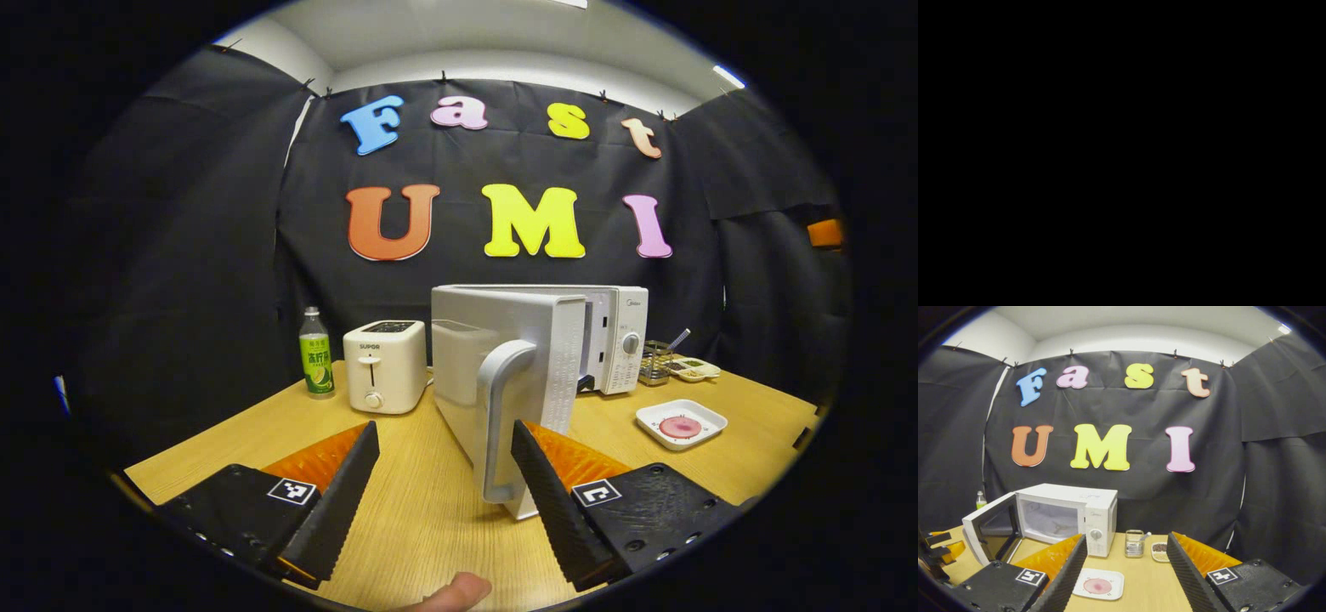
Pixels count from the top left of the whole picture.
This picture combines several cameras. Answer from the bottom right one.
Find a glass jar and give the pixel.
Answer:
(1134, 543)

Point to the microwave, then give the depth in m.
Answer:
[1091, 514], 0.490 m

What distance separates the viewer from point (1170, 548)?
12.5 centimetres

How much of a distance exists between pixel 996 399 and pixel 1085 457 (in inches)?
37.25

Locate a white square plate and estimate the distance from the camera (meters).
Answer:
(1086, 585), 0.327 meters

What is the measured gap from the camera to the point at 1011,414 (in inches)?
36.23

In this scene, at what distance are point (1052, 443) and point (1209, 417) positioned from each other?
0.969m

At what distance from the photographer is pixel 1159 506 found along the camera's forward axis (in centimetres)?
86.7

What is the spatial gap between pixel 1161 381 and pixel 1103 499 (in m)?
0.880

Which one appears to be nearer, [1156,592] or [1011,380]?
[1156,592]

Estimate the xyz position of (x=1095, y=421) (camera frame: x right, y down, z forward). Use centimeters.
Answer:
(-15.7, -25.3, 93.8)

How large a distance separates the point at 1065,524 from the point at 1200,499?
2.522ft

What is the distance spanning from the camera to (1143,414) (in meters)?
0.930

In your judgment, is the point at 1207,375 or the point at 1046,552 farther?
the point at 1207,375

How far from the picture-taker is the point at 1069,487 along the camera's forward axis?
2.566 feet

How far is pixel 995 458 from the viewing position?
878mm

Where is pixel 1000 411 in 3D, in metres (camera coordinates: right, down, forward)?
(-0.899, -0.436, 0.913)

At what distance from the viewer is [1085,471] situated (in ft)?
2.977

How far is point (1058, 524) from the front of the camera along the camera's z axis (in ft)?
2.288

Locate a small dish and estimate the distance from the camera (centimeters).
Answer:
[1159,550], 55.4 centimeters

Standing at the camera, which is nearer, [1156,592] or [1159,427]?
[1156,592]
